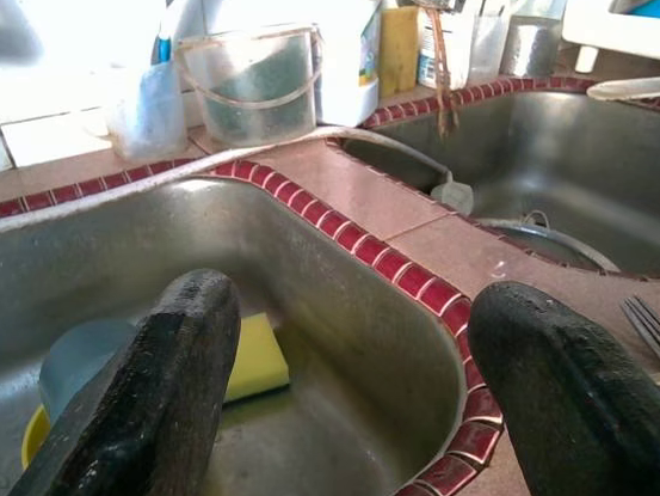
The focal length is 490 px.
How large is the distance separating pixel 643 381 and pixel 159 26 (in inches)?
15.47

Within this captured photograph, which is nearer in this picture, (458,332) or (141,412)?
(141,412)

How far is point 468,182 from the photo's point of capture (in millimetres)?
657

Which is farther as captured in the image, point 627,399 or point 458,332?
point 458,332

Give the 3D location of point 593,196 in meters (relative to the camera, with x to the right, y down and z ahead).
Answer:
(0.358, -0.070, 0.653)

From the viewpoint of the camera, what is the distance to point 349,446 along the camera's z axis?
1.180 ft

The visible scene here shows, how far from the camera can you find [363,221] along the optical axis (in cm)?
33.4

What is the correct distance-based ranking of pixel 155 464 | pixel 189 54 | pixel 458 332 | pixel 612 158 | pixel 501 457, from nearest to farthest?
pixel 155 464
pixel 501 457
pixel 458 332
pixel 189 54
pixel 612 158

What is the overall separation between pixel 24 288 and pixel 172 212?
128 mm

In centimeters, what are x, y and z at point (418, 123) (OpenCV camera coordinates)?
(10.3, -14.4, 55.9)

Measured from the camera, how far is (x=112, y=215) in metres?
0.383

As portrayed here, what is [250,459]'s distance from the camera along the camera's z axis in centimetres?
35.3

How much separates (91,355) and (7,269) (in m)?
0.125

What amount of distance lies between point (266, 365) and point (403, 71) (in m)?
0.390

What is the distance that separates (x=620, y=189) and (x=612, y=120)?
0.089 metres

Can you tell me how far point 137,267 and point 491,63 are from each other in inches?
19.89

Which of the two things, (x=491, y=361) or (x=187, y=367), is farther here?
(x=491, y=361)

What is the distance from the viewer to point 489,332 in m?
0.096

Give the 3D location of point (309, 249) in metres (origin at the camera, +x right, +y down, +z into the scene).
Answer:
(-0.015, 0.001, 0.361)

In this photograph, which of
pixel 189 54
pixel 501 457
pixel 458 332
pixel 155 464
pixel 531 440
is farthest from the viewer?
pixel 189 54

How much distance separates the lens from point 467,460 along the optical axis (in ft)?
0.605

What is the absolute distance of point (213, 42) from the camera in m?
0.367

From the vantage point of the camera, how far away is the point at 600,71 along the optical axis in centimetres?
67.2
